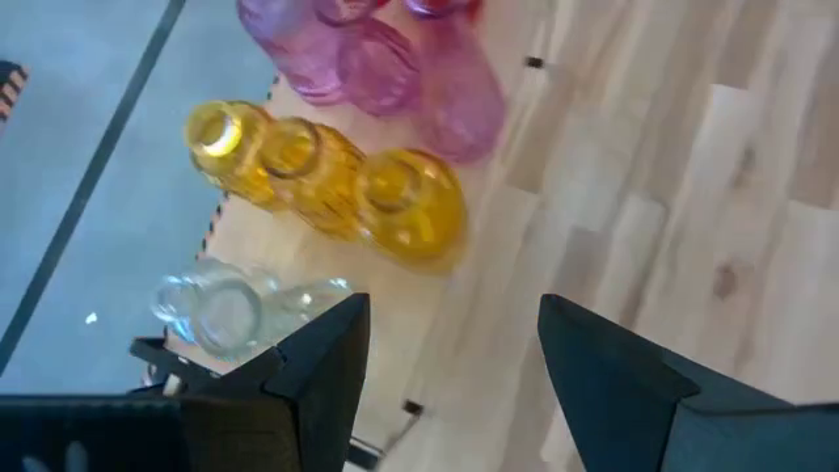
How far does the camera sit from the pink vase @ (298, 41)?
(A) 132 mm
(B) 281 mm
B

Estimate the distance between the fingertips and the yellow vase @ (226, 133).
(A) 87 mm
(B) 337 mm
(C) 215 mm
(D) 137 mm
C

Would you say the pink vase @ (298, 41) is left or right of the gripper?
(A) left
(B) right
A

